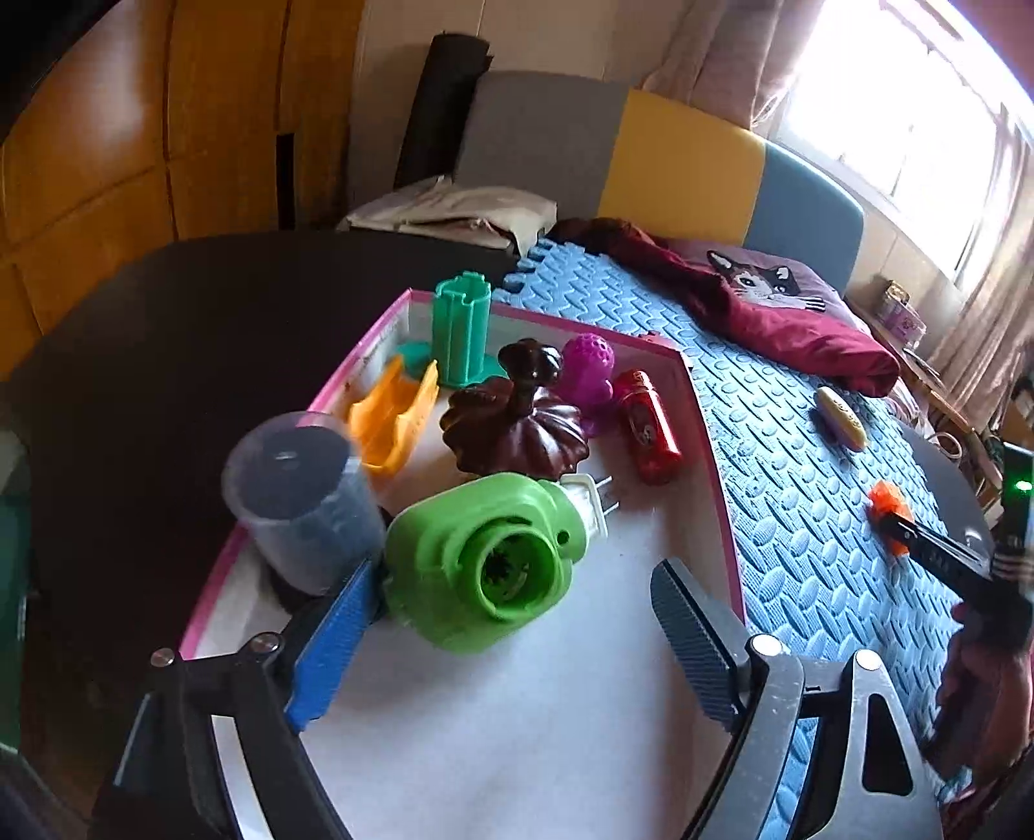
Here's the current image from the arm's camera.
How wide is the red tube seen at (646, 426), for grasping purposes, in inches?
roughly 0.9 in
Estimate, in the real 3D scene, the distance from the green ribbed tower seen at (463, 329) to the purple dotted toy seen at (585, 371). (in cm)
roughly 6.7 cm
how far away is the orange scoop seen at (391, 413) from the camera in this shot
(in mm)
roughly 178 mm
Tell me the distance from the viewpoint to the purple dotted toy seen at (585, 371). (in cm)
roughly 20.3 cm
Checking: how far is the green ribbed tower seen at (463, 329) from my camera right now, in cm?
roughly 19.6 cm
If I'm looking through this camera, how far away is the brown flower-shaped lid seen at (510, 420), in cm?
roughly 16.1 cm
